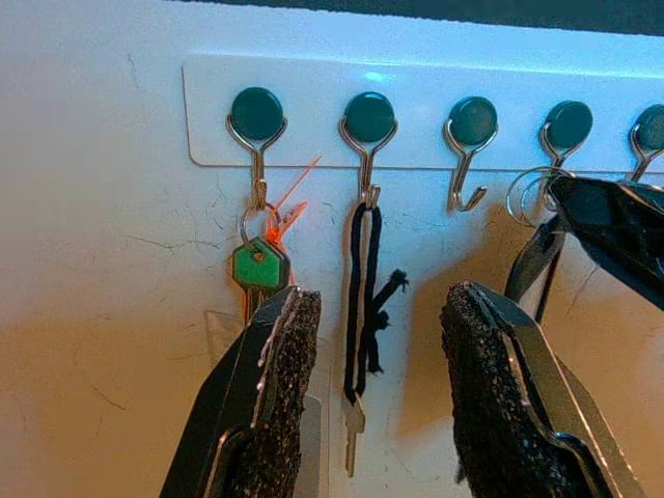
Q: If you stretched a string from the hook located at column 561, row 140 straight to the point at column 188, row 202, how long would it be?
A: about 11.9 centimeters
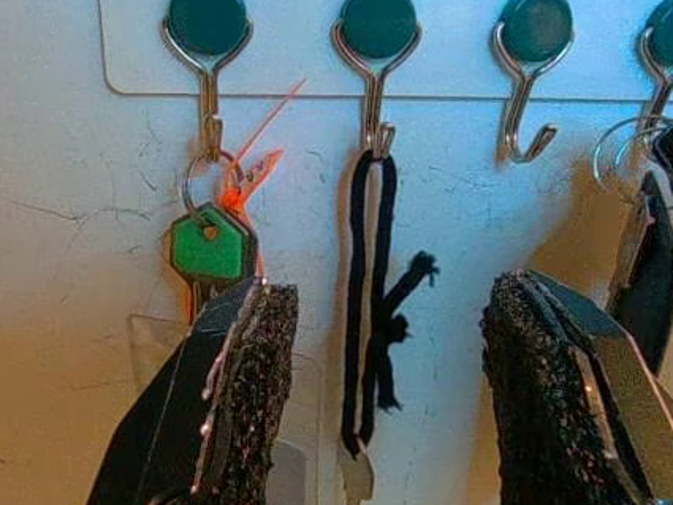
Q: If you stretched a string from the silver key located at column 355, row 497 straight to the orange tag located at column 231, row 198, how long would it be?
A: about 8.8 centimeters
